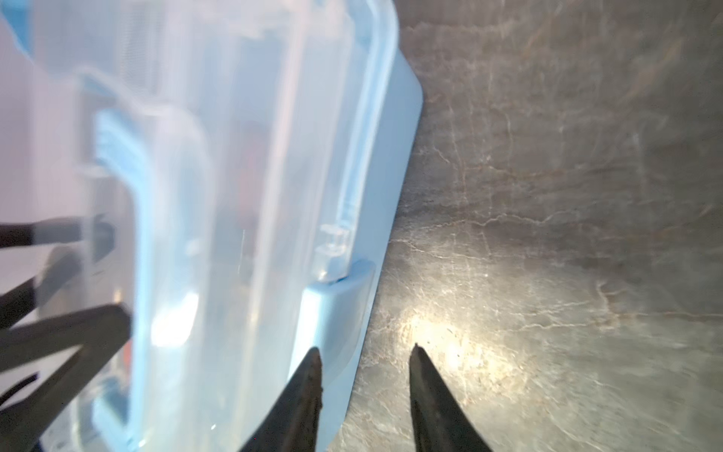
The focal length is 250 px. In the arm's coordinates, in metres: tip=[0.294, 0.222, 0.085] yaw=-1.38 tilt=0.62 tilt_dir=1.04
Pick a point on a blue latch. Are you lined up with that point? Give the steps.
Blue latch: pixel (336, 309)
Going straight down, the gripper lands at: (421, 297)
Gap right in the image ≈ -0.013 m
Gap up in the image ≈ 0.018 m, after correcting for the viewing angle (in raw pixels, the point is below the landing spot)
Image right, in the arm's axes = (cos(yaw), sin(yaw)) = (cos(-1.38), sin(-1.38)) = (0.190, -0.982)
Image up, in the arm's axes = (-sin(yaw), cos(yaw)) = (0.982, 0.190)
Move = gap right × image right + gap up × image up = -0.013 × (0.190, -0.982) + 0.018 × (0.982, 0.190) = (0.015, 0.016) m
Goal = tip + move = (0.294, 0.222) + (0.015, 0.016) = (0.309, 0.238) m
Distance to move = √(0.015² + 0.016²) = 0.022 m
Lined up (within 0.02 m)? 0.022 ≥ 0.02, so no
